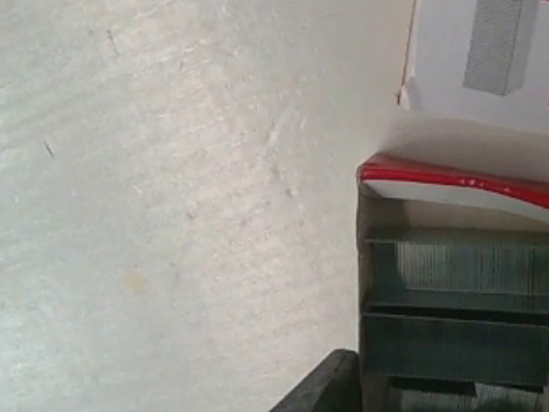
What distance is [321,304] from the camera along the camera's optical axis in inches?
6.08

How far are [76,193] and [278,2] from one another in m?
0.06

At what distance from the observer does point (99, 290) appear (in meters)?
0.17

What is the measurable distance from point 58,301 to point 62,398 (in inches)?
1.00

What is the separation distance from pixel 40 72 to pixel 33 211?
0.094ft

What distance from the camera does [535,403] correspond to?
13.6 cm

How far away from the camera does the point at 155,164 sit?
15.7cm

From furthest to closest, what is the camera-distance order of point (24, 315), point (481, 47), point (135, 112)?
point (24, 315) → point (135, 112) → point (481, 47)

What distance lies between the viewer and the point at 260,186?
5.92 inches

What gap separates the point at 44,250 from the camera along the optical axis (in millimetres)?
174

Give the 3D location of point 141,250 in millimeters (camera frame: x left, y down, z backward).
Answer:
(25, 9, -165)

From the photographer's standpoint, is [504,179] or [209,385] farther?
[209,385]

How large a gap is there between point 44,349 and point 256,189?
0.07m

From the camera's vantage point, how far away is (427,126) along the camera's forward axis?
5.29 inches

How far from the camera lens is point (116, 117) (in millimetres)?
157

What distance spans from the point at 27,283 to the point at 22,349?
0.69 inches

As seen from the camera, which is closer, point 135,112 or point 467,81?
point 467,81

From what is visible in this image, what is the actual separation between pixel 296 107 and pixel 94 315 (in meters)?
0.07

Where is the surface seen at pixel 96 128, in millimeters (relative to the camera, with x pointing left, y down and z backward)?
(32, -14, -159)

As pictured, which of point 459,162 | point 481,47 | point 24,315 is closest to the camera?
point 481,47

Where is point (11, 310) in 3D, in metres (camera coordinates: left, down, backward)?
(0.055, 0.023, -0.183)

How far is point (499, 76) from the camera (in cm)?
11.5

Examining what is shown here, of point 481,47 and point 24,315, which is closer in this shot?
point 481,47
